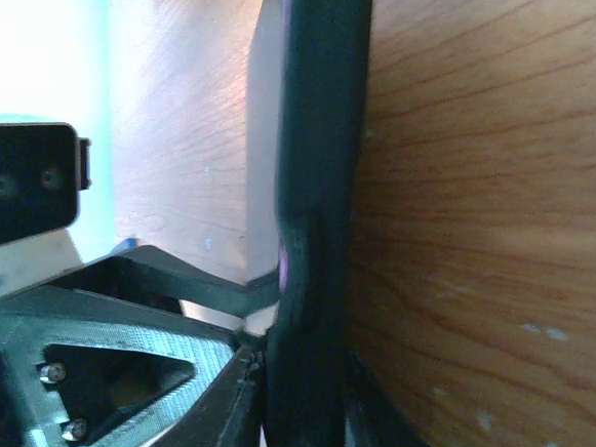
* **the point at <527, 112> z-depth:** 6.9 centimetres
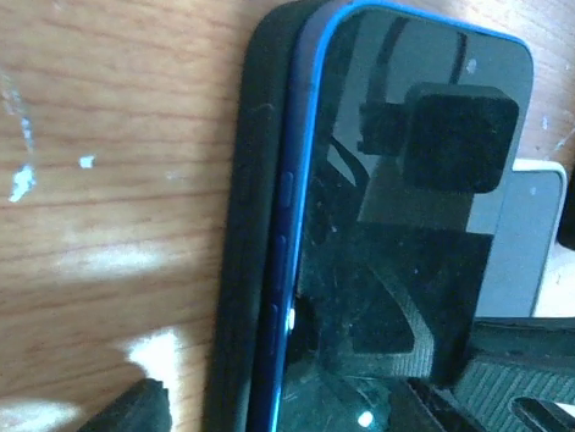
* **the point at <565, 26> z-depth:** 18.4 centimetres
